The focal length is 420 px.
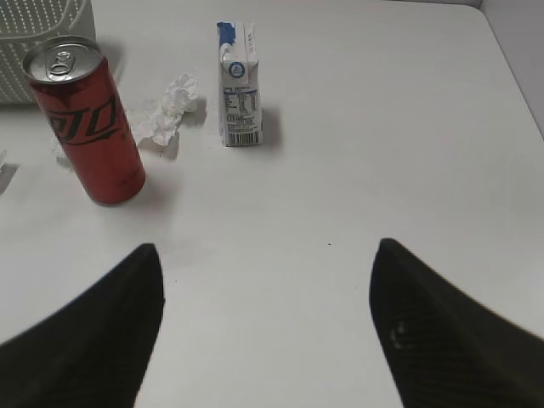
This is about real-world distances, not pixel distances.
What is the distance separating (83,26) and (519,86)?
49.7 cm

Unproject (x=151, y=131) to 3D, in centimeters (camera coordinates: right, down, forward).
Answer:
(-12.0, -5.6, 41.1)

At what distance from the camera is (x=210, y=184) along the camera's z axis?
39.8 cm

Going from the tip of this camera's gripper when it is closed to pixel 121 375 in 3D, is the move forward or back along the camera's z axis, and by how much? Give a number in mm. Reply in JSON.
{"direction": "back", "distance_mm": 31}

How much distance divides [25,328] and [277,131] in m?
0.28

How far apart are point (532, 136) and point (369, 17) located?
0.893 feet

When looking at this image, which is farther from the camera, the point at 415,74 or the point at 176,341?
the point at 415,74

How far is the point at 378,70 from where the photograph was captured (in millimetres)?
516

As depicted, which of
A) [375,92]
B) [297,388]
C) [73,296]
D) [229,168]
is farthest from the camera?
[375,92]

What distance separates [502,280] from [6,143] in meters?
0.48

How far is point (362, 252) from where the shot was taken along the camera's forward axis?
35.6cm

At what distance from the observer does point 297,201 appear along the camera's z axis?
38.9cm

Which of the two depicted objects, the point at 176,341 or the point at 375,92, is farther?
the point at 375,92

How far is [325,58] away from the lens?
530mm

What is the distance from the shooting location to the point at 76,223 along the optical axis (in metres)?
0.37

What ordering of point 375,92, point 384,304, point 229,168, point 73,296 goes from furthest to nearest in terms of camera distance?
1. point 375,92
2. point 229,168
3. point 73,296
4. point 384,304

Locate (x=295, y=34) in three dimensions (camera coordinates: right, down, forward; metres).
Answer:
(0.029, -0.206, 0.560)

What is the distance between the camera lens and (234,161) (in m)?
0.42

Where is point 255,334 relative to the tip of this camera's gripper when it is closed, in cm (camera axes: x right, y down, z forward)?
(-1.2, 8.3, 19.0)

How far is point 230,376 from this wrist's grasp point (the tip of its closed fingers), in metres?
0.20

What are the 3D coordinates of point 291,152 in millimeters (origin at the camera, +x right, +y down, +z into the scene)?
(18, -37, 427)

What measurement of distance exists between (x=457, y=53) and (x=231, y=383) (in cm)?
48.0

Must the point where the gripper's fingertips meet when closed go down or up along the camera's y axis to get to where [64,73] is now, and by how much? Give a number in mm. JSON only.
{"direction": "up", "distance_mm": 102}

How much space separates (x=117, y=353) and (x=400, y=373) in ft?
0.22

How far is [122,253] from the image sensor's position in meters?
0.35

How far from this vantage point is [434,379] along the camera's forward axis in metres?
0.08

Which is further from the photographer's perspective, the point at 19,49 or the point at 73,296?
the point at 19,49
